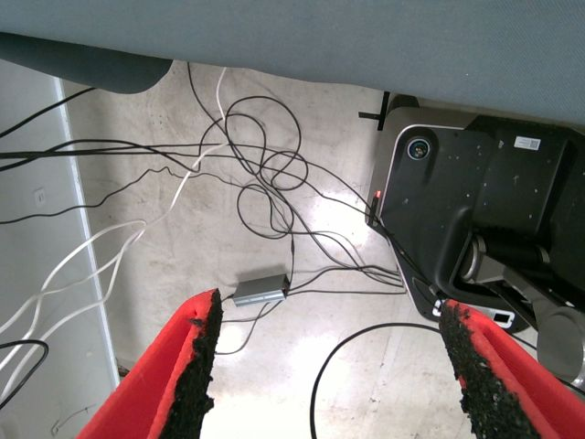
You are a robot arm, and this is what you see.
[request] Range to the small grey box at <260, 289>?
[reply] 1.40 meters
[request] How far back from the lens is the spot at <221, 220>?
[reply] 1.37 meters
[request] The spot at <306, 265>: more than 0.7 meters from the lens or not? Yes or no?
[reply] yes
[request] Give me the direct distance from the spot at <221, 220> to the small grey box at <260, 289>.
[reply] 0.31 meters
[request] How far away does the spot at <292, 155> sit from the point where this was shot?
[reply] 1.20 meters
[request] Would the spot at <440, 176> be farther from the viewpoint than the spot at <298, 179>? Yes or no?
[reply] no
